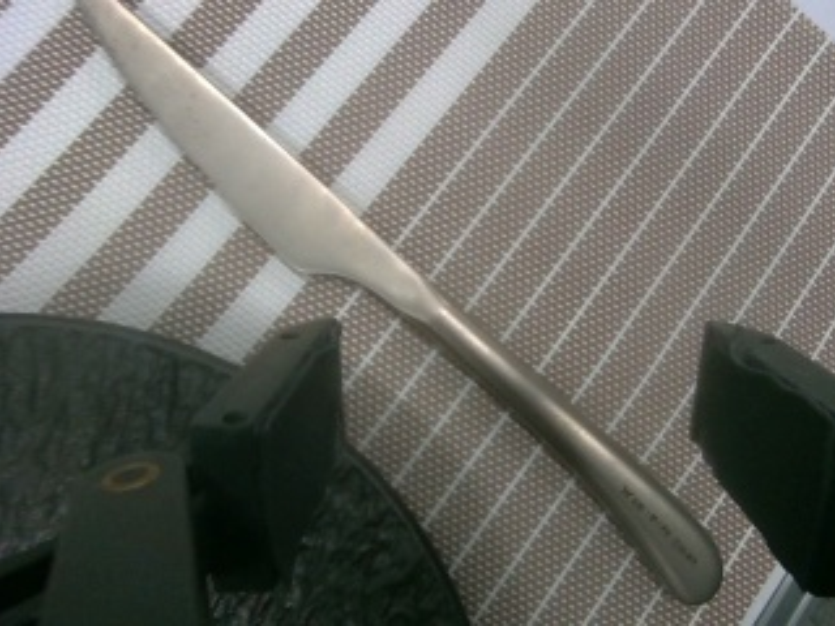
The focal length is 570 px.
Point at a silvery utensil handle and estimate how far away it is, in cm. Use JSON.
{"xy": [664, 533], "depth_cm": 14.9}
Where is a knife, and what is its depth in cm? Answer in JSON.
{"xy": [280, 202], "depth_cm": 14.5}
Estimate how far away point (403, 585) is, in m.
0.123
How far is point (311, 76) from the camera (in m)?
0.150
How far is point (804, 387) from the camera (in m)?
0.075
